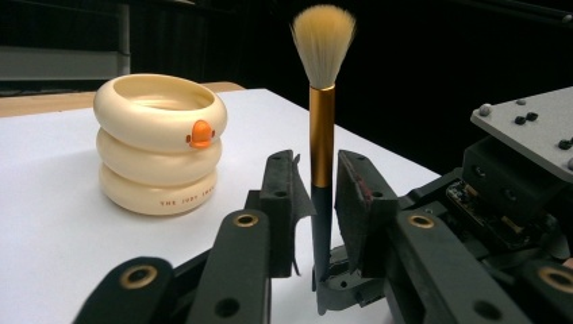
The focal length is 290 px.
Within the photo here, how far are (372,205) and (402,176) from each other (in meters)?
0.409

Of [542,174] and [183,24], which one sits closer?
[542,174]

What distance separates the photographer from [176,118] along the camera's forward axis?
214 mm

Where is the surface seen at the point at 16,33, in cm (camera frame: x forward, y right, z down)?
(126.3, -116.7, -56.1)

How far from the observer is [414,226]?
69 millimetres

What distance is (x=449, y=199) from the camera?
0.584ft

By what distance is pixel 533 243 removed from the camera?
153 millimetres

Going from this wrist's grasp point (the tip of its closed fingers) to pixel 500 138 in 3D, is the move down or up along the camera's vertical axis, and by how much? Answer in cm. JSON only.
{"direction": "up", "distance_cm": 1.9}

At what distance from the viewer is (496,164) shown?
153 millimetres

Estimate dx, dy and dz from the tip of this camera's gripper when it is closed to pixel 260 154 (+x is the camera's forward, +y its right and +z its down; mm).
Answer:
(286, -46, -18)

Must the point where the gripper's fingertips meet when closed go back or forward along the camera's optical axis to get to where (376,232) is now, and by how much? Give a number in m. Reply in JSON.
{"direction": "back", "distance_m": 0.037}

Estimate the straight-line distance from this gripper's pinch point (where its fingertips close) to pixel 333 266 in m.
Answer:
0.057

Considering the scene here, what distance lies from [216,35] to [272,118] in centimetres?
104.6

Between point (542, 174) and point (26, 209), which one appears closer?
point (542, 174)

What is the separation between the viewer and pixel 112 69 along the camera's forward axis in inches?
63.47

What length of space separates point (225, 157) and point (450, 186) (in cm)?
26.3

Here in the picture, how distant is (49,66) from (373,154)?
1.624 meters

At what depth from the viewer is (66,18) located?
136.2cm

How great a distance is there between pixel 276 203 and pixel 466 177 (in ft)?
0.476

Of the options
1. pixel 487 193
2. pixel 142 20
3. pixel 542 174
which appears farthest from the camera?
pixel 142 20

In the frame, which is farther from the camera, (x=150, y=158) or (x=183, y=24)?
(x=183, y=24)

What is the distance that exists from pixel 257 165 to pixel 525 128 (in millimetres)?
280

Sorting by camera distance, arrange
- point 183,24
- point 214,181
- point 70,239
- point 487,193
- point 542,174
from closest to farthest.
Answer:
point 542,174, point 487,193, point 70,239, point 214,181, point 183,24

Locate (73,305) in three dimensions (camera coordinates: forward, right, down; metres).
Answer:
(0.179, -0.131, 0.088)

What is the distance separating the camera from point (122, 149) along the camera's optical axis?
0.220 meters

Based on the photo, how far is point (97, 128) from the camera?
1.146 ft

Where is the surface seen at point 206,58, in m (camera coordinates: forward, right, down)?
(1.428, -0.394, -0.508)
